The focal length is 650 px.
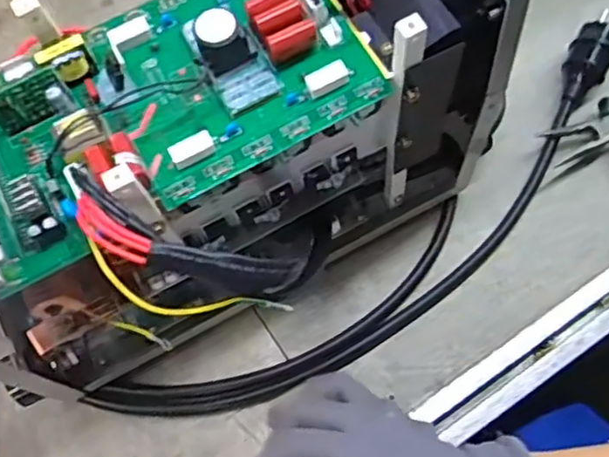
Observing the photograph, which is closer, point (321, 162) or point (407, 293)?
point (321, 162)

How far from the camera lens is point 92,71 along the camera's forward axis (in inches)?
14.40

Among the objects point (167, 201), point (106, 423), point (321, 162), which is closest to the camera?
point (167, 201)

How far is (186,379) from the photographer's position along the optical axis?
49.6 cm

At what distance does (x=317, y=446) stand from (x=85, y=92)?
22.5 cm

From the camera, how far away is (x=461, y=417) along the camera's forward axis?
474mm

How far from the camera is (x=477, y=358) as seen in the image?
478 mm

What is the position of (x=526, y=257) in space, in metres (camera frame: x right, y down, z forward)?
(0.177, 0.024, 0.505)

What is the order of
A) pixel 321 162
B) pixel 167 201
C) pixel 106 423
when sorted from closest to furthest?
pixel 167 201, pixel 321 162, pixel 106 423

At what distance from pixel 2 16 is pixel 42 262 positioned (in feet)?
1.286

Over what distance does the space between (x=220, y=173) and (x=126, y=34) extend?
98 mm

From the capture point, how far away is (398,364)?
0.484m

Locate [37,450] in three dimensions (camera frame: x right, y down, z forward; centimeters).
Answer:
(-19.5, 16.3, 47.6)

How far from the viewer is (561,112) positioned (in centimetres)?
53.7

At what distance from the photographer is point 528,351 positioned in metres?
0.476

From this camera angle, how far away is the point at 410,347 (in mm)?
487

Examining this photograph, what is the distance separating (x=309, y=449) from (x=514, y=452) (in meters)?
0.115

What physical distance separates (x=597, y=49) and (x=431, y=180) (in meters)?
0.182

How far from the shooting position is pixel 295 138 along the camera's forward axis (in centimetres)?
34.4

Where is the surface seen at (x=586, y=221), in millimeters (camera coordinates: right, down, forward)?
(231, -4, 518)

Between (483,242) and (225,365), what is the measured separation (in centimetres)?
22.5

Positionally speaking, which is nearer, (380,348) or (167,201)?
(167,201)
